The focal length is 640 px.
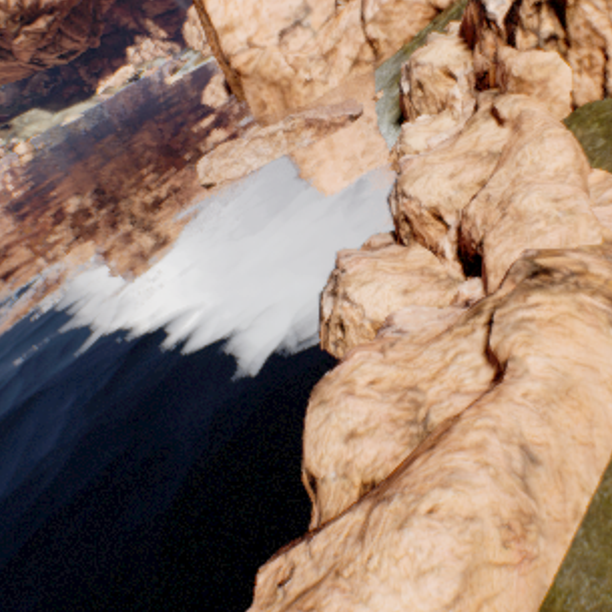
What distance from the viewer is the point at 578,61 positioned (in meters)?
23.2

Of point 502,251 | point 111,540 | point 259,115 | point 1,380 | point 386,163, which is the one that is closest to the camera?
point 502,251

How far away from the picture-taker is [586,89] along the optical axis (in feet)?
76.9

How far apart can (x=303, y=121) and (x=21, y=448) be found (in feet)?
88.5

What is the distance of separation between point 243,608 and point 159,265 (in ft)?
84.6

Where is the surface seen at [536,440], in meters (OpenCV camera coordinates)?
(4.09, 2.29, 11.43)

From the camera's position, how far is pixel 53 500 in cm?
2629

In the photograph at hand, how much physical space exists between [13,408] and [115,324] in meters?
5.98

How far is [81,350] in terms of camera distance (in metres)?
36.1

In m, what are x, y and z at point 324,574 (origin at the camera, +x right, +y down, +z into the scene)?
(0.37, 4.16, 11.18)

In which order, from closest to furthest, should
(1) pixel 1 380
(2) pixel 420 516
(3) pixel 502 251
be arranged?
(2) pixel 420 516 → (3) pixel 502 251 → (1) pixel 1 380

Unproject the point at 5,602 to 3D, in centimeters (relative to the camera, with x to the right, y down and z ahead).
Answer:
(-915, 890, 2319)

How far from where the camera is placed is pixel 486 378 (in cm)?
1386

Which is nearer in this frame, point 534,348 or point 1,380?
point 534,348

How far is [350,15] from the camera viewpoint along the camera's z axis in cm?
5516

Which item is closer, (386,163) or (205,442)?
(205,442)

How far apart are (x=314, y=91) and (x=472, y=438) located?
48.6m

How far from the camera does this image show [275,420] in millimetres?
22902

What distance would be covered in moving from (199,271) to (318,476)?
2332 centimetres

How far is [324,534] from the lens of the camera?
11967 mm

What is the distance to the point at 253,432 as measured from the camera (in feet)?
75.5

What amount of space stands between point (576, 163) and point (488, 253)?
14.4 feet

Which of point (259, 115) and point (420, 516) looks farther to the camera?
point (259, 115)
